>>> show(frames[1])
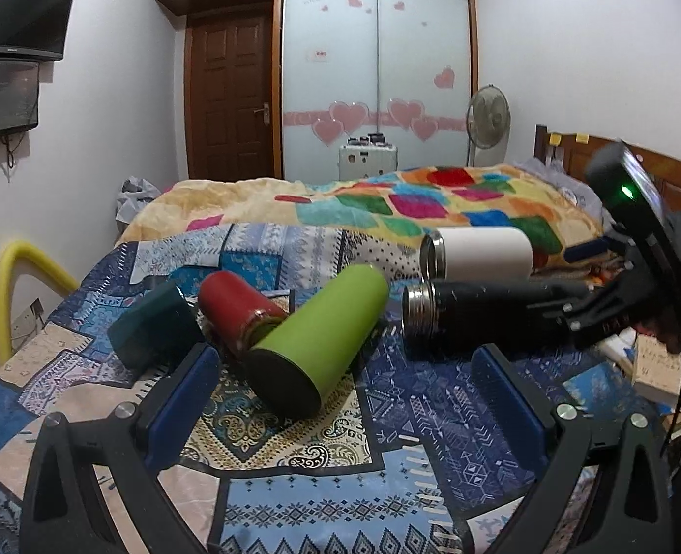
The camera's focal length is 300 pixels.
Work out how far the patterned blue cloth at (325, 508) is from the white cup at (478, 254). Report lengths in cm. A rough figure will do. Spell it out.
twenty-nine centimetres
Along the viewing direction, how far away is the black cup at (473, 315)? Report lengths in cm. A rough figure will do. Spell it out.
twenty-five centimetres
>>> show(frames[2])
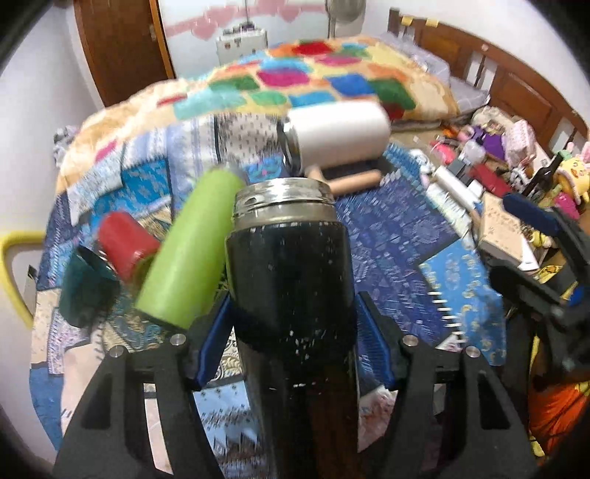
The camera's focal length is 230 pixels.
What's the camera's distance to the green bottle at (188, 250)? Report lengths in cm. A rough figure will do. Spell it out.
seventeen centimetres
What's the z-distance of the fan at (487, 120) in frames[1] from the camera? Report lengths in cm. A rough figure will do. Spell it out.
one hundred fifty-two centimetres
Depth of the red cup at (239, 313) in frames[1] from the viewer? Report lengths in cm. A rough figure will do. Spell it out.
twenty-four centimetres
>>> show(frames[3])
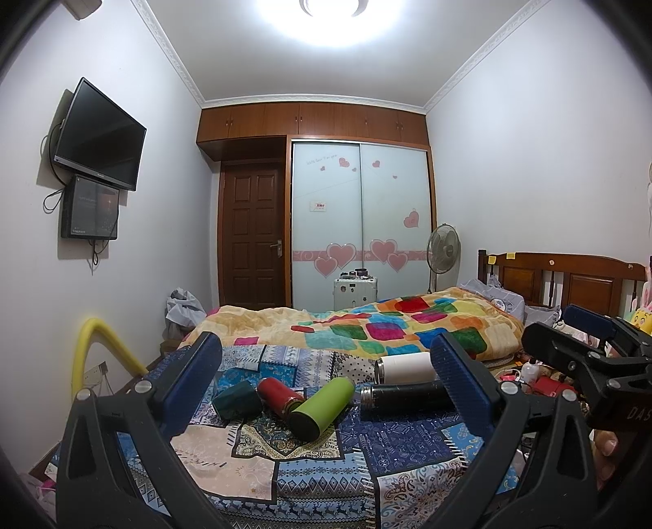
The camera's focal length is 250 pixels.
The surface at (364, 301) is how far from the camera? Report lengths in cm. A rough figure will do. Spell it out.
two hundred four centimetres
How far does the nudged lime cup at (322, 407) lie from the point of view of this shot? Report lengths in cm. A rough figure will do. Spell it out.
thirty-eight centimetres
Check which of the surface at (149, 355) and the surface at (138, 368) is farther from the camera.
the surface at (149, 355)
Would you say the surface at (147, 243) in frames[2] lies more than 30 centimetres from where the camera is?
no
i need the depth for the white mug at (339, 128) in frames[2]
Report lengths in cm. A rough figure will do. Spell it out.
twenty-four centimetres
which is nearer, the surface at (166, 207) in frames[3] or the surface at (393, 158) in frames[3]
the surface at (166, 207) in frames[3]
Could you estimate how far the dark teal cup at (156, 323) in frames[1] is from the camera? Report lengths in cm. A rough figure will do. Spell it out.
twenty-three centimetres
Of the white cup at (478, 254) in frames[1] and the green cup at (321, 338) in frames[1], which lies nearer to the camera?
the green cup
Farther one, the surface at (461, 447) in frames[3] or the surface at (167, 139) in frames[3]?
the surface at (167, 139) in frames[3]
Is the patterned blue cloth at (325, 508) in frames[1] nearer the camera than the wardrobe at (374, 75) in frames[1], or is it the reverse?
the patterned blue cloth
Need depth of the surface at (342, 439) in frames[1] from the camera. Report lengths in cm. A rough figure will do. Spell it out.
nineteen centimetres
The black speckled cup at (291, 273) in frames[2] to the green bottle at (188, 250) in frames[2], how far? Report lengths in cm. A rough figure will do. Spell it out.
twelve centimetres
